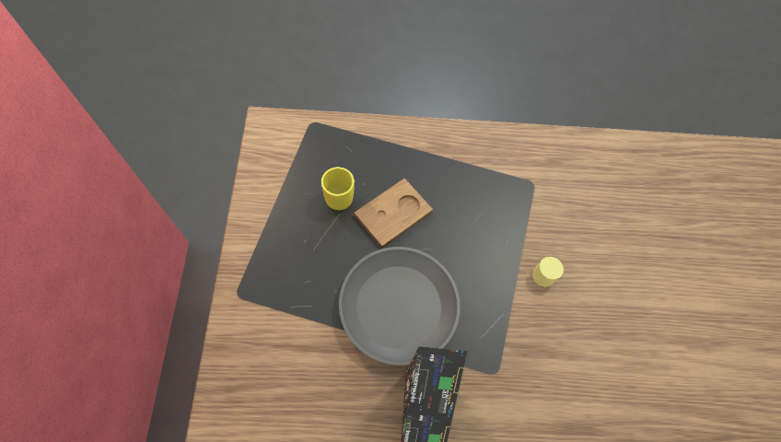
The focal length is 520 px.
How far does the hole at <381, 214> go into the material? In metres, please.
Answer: 0.003
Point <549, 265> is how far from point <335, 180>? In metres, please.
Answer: 0.315
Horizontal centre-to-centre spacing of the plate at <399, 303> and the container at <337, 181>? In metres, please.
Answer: 0.181
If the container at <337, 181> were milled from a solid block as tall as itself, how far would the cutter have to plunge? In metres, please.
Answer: 0.043
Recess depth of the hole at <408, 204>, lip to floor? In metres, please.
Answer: 0.006
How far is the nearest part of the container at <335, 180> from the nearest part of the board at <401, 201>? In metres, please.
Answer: 0.015
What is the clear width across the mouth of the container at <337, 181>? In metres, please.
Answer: 0.040
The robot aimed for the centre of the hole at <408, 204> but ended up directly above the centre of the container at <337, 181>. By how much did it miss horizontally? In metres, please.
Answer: 0.100
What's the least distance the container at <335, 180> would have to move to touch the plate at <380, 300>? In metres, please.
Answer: 0.082
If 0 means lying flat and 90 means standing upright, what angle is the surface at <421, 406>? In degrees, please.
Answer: 55
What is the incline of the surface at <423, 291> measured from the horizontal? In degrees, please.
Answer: 0
